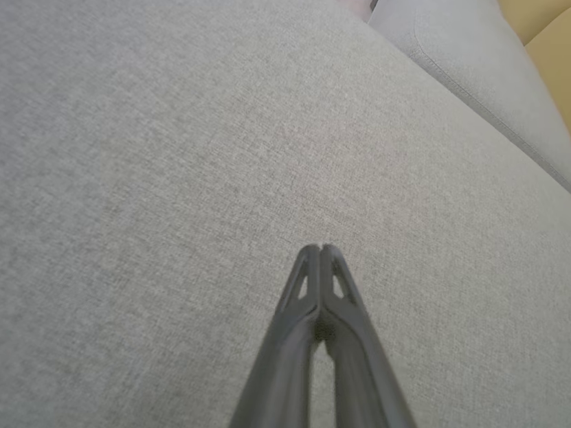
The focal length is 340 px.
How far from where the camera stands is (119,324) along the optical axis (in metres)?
0.12

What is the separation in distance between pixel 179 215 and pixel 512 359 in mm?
208

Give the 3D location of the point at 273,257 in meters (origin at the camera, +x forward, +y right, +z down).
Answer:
(0.153, -0.005, 0.020)

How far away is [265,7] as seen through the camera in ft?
0.86

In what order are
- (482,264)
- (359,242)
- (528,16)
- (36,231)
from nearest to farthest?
(36,231) < (359,242) < (482,264) < (528,16)

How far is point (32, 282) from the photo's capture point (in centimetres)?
11.6

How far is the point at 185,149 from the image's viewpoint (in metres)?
0.16

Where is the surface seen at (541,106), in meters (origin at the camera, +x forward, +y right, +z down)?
(0.715, 0.587, -0.251)

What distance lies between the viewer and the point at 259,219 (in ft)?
0.52

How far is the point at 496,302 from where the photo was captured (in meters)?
0.20

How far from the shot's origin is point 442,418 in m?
0.15

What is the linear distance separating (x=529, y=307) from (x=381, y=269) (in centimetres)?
13.4

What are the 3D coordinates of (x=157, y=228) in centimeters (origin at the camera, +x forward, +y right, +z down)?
(13.9, -5.1, 0.6)

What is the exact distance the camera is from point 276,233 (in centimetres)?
15.9

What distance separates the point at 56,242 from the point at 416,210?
188mm

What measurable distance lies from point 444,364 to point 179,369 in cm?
13.2

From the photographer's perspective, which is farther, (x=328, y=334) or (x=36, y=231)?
(x=36, y=231)

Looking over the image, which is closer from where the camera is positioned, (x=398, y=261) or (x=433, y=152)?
(x=398, y=261)

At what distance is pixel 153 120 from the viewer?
0.527 feet

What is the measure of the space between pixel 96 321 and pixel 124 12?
163mm

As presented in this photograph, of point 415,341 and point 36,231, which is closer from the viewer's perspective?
point 36,231

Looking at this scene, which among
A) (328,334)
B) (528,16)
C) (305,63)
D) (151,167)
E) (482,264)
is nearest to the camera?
(328,334)

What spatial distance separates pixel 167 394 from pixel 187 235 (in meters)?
0.06
